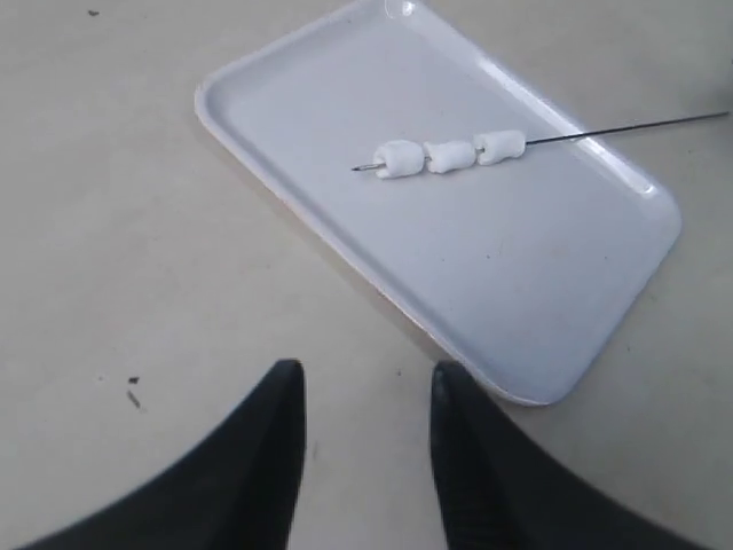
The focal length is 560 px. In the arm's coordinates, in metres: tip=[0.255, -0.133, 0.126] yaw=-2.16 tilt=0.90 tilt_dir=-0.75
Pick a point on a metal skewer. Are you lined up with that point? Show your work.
Metal skewer: at (724, 114)
Going straight down, the gripper lands at: (300, 487)
Error right in the picture: about 0.299 m
Error up in the picture: about 0.269 m
Picture right, in the arm's axes = (cos(yaw), sin(yaw)) = (cos(-2.16), sin(-2.16)) = (-0.556, -0.831)
Picture up, in the arm's axes = (-sin(yaw), cos(yaw)) = (0.831, -0.556)
Move = error right * picture right + error up * picture up = 0.299 * (-0.556, -0.831) + 0.269 * (0.831, -0.556) = (0.057, -0.398) m
Goal = tip + move = (0.255, -0.133) + (0.057, -0.398) = (0.312, -0.531) m
Distance to move = sqrt(0.057^2 + (-0.398)^2) = 0.402 m
Lined up (within 0.02 m)? 0.402 >= 0.02, so no
